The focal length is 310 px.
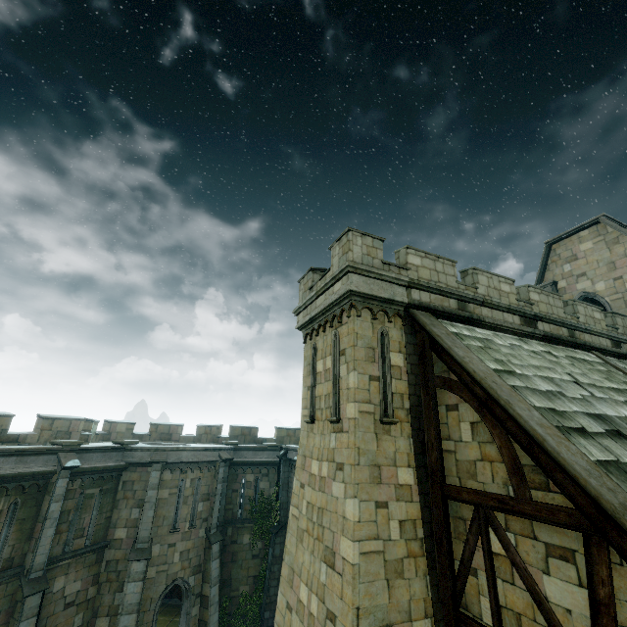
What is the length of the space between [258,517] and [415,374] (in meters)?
18.0

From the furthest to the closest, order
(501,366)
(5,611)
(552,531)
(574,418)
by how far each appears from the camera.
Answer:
(5,611)
(501,366)
(574,418)
(552,531)

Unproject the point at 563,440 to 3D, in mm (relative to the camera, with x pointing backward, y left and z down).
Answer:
(-5824, -4650, 2357)

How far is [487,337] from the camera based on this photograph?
397 inches

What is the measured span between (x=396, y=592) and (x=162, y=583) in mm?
15497

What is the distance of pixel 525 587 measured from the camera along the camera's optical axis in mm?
5641

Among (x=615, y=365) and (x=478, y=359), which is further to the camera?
(x=615, y=365)

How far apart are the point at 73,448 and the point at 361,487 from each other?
14631 mm

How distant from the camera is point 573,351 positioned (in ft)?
40.7

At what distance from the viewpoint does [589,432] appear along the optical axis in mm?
6793

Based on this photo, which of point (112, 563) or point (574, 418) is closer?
point (574, 418)

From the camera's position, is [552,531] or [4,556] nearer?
[552,531]

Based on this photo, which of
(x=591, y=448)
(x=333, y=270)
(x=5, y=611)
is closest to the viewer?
(x=591, y=448)

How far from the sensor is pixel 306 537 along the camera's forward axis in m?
8.52

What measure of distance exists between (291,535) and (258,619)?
15.1 m

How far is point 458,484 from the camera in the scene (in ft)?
23.8

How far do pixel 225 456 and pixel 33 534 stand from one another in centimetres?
919

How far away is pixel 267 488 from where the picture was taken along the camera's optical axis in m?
21.8

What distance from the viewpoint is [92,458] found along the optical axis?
1558 cm

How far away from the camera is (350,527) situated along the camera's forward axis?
6.88 metres

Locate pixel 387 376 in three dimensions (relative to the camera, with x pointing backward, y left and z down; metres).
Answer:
(-8.57, -2.02, 1.73)

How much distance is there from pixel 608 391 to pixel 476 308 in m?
4.48

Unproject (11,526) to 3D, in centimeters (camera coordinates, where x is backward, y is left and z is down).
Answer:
(-1252, 1207, 851)
